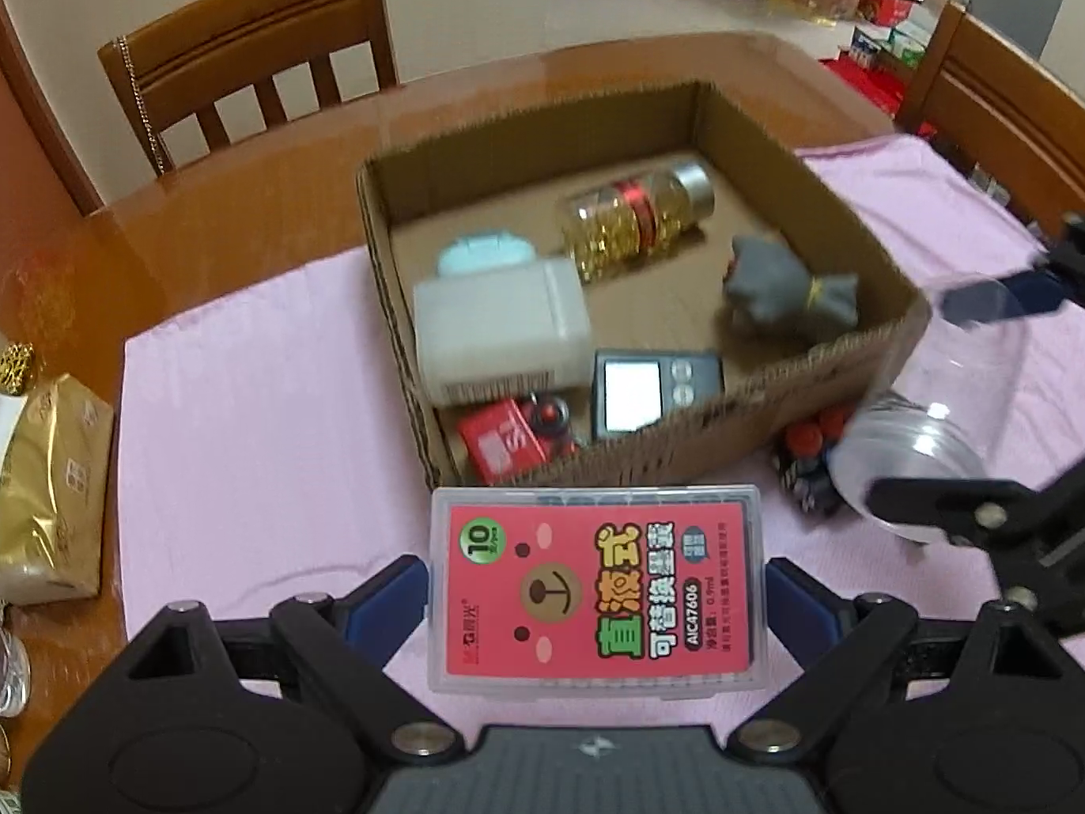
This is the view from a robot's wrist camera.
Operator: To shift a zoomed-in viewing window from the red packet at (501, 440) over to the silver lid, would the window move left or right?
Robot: Right
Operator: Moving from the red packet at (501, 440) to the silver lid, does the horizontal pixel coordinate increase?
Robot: Yes
